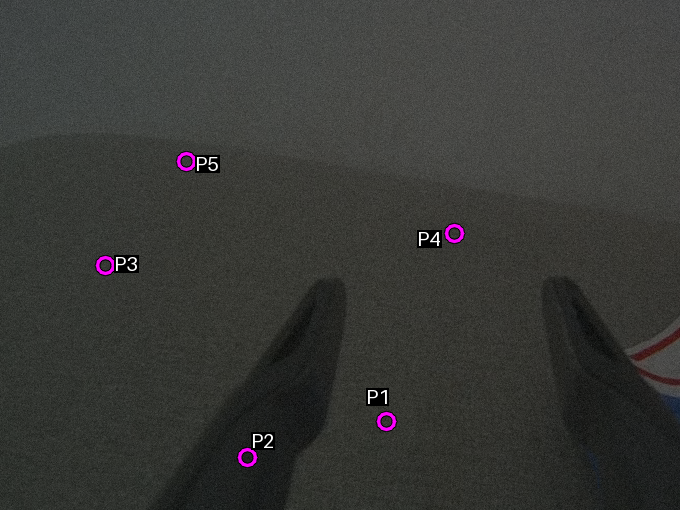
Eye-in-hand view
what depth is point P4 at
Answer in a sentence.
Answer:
I'd estimate 33.8 cm.
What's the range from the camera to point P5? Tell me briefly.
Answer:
43.5 cm or so.
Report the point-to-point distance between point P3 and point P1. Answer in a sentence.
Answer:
I get 18.0 cm.
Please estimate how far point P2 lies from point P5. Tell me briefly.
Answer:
39.3 cm or so.
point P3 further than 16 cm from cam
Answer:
yep
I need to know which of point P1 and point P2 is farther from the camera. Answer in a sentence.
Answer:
The farther one is point P1.
